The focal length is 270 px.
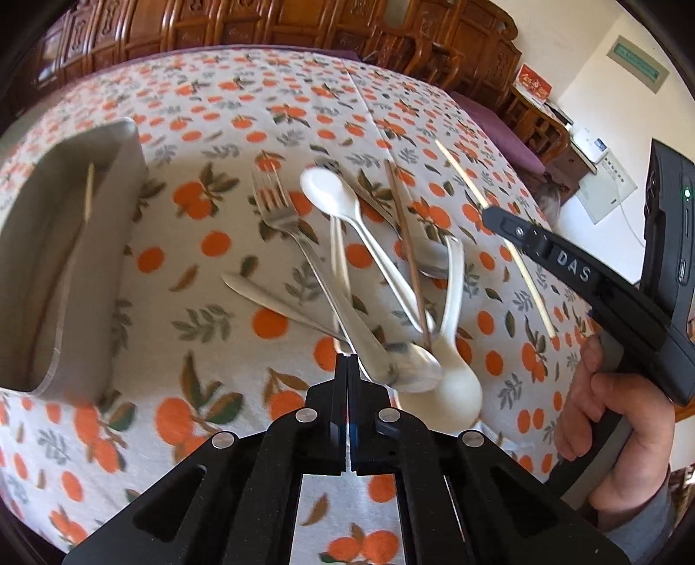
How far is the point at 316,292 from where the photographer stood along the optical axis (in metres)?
0.169

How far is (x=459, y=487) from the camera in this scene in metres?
0.054

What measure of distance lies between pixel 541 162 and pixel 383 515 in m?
1.290

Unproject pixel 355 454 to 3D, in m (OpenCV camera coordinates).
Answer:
(0.002, 0.045, 0.066)

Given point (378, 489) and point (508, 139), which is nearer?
point (378, 489)

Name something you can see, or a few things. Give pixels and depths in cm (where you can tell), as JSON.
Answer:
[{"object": "brown chopstick", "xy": [406, 243], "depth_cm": 20.4}, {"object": "metal fork", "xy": [282, 217], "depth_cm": 18.6}, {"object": "grey metal tray", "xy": [65, 243]}, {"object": "white plastic spoon", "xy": [329, 195], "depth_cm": 18.0}]

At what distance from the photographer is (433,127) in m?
0.352

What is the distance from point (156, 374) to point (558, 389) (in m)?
0.340

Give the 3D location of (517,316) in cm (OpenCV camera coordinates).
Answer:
(16.3, 2.0, 21.9)

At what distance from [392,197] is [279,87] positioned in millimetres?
256

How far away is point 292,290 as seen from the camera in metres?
0.165

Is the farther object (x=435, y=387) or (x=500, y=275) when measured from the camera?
(x=500, y=275)

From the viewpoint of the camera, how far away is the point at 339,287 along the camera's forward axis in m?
0.173

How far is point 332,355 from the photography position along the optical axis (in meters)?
0.154

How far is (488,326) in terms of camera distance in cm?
20.1

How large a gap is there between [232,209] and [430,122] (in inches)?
14.23

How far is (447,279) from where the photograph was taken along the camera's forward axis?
0.204 meters
